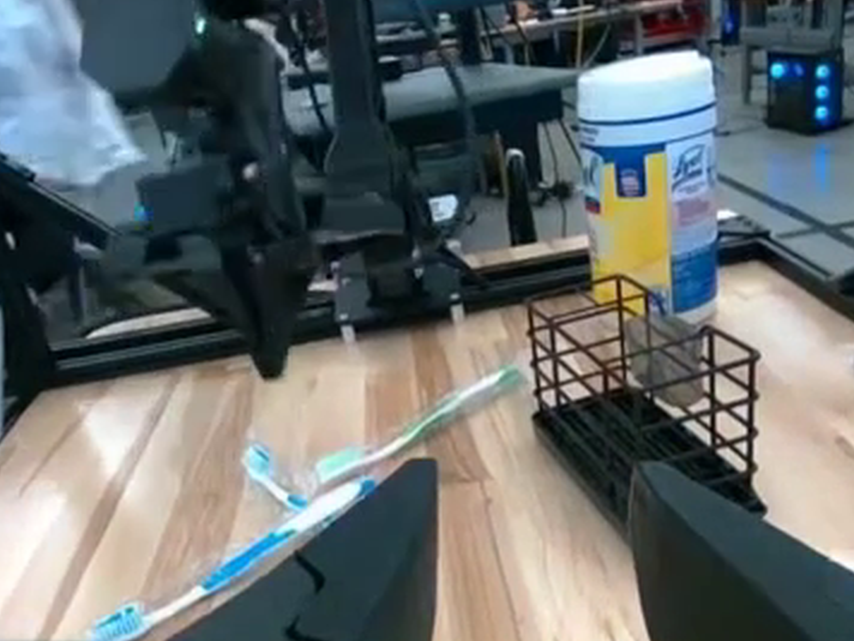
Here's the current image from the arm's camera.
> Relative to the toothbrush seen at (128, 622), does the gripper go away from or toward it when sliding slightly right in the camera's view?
Away from.
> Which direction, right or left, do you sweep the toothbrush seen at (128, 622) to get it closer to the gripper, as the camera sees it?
Right.
